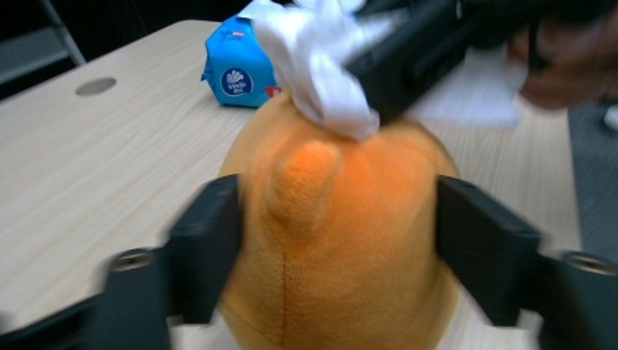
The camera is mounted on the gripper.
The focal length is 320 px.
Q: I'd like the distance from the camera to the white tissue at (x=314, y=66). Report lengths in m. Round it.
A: 0.08 metres
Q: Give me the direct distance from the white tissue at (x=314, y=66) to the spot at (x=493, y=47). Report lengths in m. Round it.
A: 0.06 metres
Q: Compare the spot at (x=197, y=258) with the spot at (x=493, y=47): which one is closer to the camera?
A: the spot at (x=197, y=258)
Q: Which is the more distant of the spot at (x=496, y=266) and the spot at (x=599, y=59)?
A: the spot at (x=599, y=59)
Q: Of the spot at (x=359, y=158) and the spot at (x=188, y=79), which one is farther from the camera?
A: the spot at (x=188, y=79)
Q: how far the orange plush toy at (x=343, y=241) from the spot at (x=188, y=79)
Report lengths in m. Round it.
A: 0.38 metres
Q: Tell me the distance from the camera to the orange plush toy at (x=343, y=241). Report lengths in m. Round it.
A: 0.08 metres
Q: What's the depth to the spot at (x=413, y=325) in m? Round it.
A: 0.08 metres
